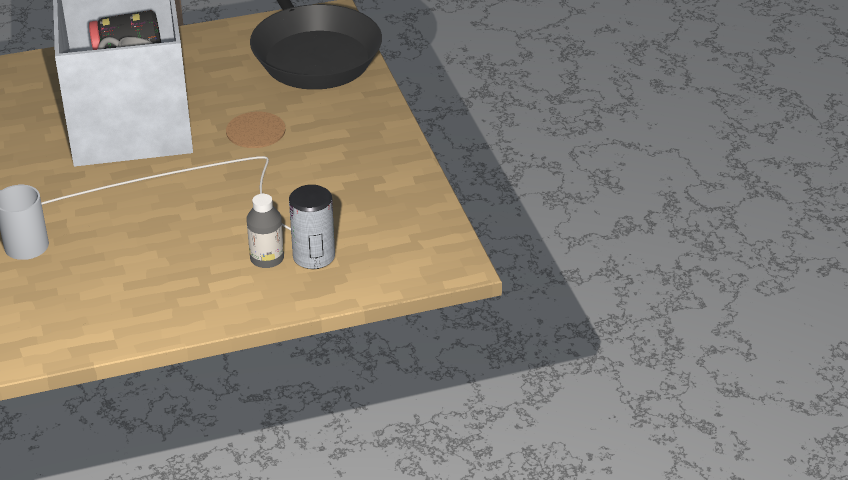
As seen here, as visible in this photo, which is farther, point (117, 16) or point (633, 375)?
point (633, 375)

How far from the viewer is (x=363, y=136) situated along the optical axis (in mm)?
2858

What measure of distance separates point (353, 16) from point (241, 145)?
0.402 m

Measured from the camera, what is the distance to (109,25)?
2.863 metres

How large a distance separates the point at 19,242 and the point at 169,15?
59.4cm

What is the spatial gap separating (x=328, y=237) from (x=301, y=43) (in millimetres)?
636

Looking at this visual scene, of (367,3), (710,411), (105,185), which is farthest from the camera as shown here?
(367,3)

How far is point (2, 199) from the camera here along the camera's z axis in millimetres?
2595

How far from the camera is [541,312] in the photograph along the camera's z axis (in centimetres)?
390.6

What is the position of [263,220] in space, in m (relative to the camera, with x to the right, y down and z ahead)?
(-0.245, -0.030, 2.538)

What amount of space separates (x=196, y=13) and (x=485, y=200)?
4.017 ft

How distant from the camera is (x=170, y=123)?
277.7 cm

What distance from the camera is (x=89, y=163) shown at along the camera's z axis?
2.797m

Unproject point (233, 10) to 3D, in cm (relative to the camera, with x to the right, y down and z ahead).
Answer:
(-56.6, -68.2, 494.2)

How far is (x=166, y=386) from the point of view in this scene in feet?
12.204

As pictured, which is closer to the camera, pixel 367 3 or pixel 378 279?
pixel 378 279

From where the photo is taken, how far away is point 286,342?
3.829 m
